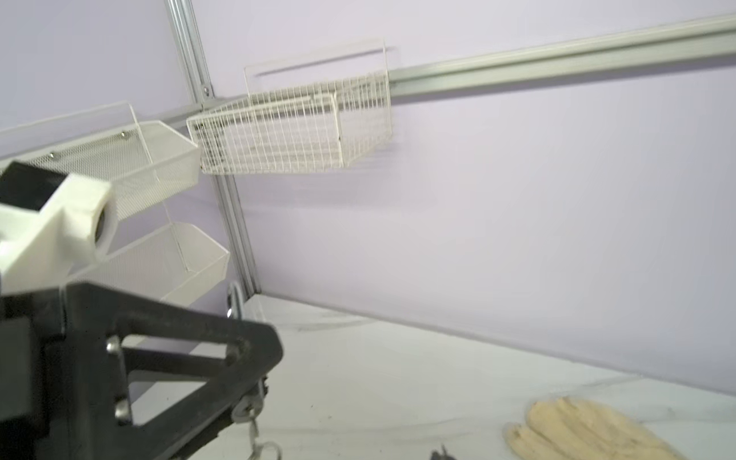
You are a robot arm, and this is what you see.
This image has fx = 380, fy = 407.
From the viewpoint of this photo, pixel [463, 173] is 59.2 cm away.
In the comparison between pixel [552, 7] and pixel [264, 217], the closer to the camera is pixel [552, 7].
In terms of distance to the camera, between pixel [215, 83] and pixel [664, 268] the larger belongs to pixel [215, 83].
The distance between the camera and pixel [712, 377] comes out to 56.0 cm.
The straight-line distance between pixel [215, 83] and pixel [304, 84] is 21.0 cm.
